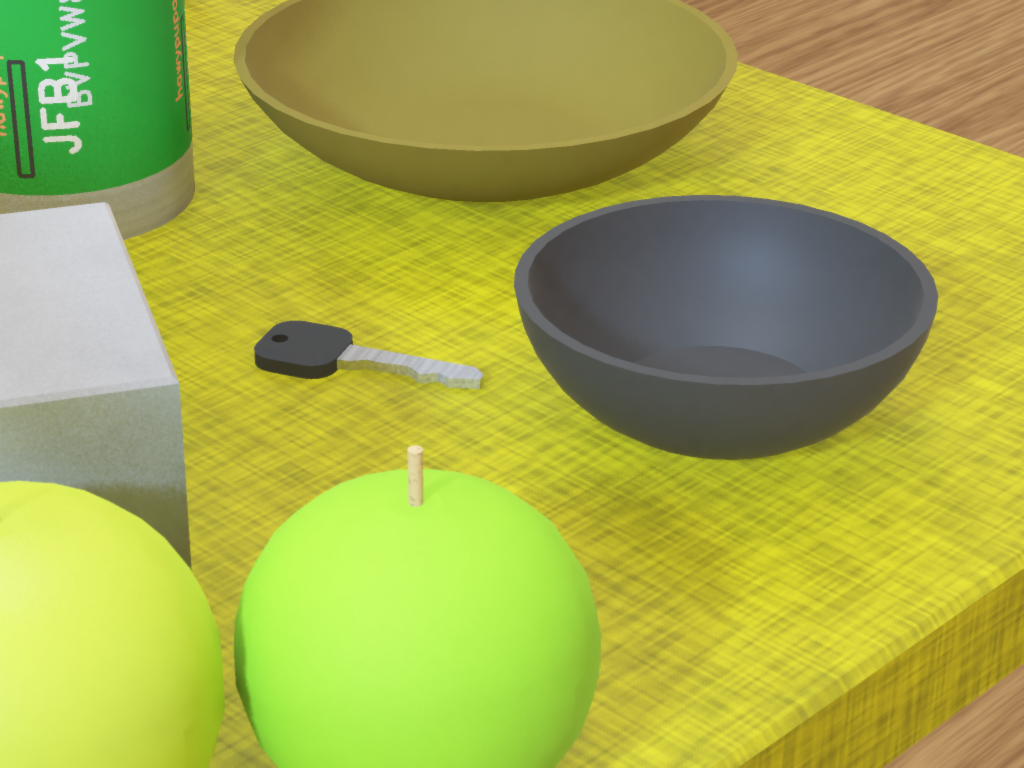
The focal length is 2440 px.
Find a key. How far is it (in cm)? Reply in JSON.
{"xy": [338, 351], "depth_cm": 55.9}
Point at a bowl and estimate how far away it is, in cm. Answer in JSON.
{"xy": [724, 320], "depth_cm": 56.5}
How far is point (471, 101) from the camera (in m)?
0.689
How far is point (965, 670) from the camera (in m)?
0.489
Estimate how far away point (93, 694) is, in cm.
36.8
